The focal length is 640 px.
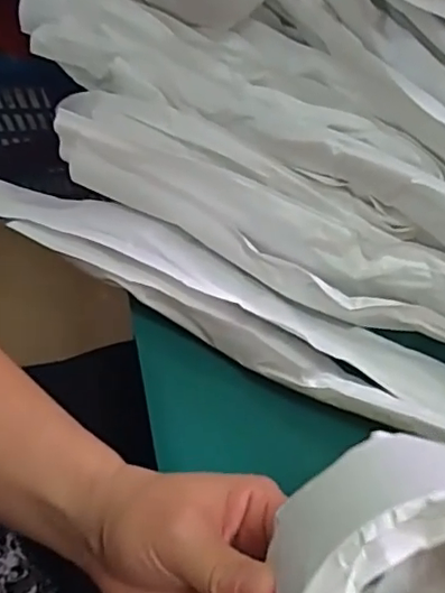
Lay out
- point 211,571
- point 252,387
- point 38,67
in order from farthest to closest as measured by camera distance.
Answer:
point 38,67, point 252,387, point 211,571

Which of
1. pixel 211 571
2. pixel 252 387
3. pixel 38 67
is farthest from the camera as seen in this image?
pixel 38 67

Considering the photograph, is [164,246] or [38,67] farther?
[38,67]

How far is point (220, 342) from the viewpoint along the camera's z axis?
41.4 cm

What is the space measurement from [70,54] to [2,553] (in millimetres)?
357

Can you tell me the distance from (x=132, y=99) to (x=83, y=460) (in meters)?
0.263

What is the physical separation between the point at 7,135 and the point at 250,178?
82.4 centimetres

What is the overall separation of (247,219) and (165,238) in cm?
5.7

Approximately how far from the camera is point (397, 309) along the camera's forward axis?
388mm

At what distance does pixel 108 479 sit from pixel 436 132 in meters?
0.281

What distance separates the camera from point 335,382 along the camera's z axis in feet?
1.255

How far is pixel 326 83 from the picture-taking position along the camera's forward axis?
44.1cm

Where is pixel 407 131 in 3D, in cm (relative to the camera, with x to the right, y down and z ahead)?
(12.5, -11.1, 41.1)

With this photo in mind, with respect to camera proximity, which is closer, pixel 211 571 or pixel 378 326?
pixel 211 571

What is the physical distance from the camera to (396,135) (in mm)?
414

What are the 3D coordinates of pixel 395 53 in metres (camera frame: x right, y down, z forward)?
(0.118, -0.166, 0.410)

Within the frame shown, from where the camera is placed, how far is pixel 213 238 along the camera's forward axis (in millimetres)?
432

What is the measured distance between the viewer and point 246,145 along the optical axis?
1.413 ft

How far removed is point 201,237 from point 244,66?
0.140 metres

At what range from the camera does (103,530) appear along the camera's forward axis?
0.981 feet

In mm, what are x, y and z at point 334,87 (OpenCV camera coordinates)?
(80, -149, 436)

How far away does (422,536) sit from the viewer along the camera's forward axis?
22.0cm
